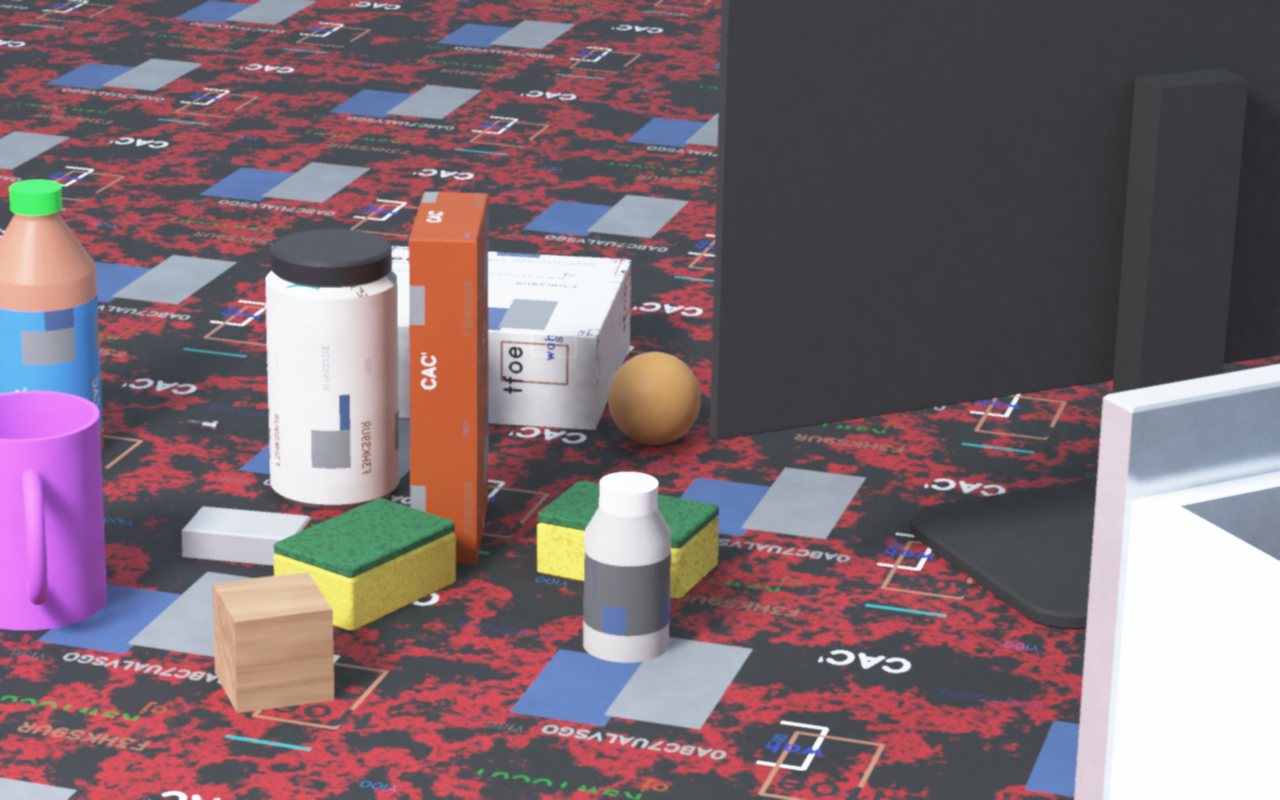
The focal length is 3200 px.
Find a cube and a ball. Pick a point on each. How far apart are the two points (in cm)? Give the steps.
Cube: pixel (273, 642), depth ≈ 159.5 cm
Ball: pixel (654, 398), depth ≈ 193.3 cm
Offset across the image ≈ 22.7 cm
Depth offset = 193.3 − 159.5 = 33.8 cm
Straight-line distance = √(offset across the image² + depth offset²) = √(22.7² + 33.8²) = 40.7 cm
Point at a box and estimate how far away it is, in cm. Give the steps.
Position in the image: (450, 363)
Edges: (449, 192), (449, 518)
Apparent size = 518 − 192 = 326 px
Physical size ≈ 18.2 cm
Depth = focal length × physical size / apparent size = 3200 × 18.2 / 326 = 178.7 cm
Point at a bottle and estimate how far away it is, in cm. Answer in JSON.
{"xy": [47, 301], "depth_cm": 187.8}
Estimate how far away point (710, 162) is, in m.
2.567
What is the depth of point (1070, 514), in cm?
184.5
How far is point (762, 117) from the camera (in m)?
1.623
